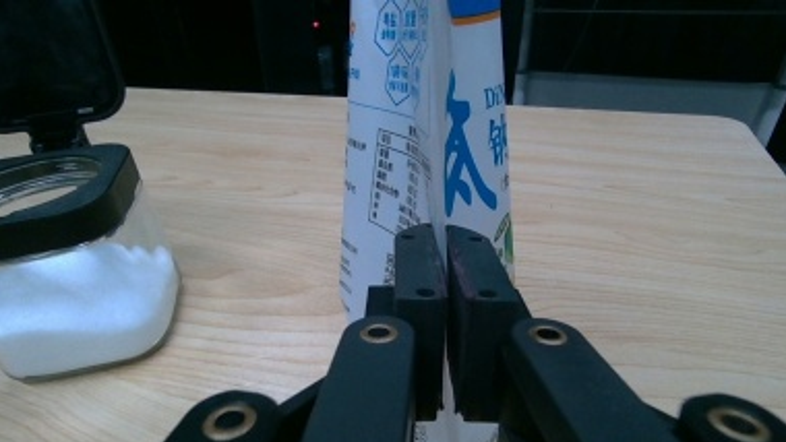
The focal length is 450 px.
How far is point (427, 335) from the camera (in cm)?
7.9
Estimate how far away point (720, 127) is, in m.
0.40
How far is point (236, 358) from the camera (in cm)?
20.7
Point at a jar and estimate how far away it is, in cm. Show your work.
Position in the image: (71, 273)
Edges: (48, 154), (82, 368)
Size in the image = √((82 − 48)² + (368 − 154)²) = 217 px
Real size ≈ 10.1 cm
Depth = focal length × real size ÷ size in the image = 450 × 10.1 ÷ 217 = 20.9 cm
